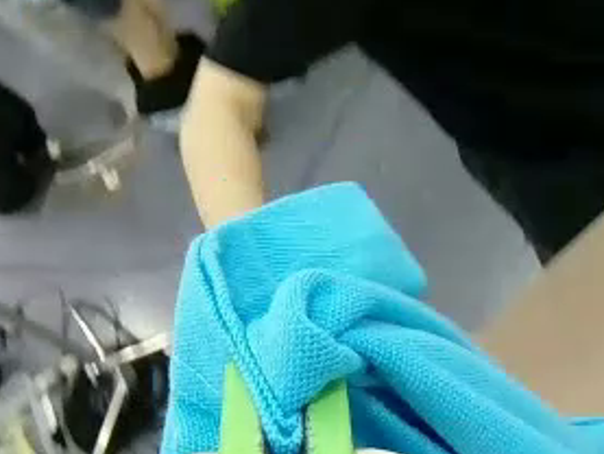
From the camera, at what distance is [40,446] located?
2231 millimetres

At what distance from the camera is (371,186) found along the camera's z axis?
2223mm

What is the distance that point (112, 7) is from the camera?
77.48 inches

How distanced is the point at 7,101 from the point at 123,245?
80.0 centimetres

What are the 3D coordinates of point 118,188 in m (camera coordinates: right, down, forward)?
(-0.652, -0.132, 2.771)

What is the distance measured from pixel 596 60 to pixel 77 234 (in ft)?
7.275

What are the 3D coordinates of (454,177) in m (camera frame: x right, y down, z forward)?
(0.408, -0.130, 2.095)

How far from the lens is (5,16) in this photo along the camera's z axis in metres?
2.570

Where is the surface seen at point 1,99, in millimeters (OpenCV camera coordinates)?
(-1155, -477, 2863)

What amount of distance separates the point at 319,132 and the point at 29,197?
1.299 metres

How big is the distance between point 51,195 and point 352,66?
4.207 feet

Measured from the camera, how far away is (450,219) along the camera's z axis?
2.040 metres

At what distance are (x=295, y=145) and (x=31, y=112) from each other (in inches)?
48.02

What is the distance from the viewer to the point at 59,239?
110.97 inches

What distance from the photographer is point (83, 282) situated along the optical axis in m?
2.631

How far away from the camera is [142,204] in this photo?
267.6cm

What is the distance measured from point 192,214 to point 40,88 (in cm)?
134.3

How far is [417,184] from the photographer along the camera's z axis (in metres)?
2.143
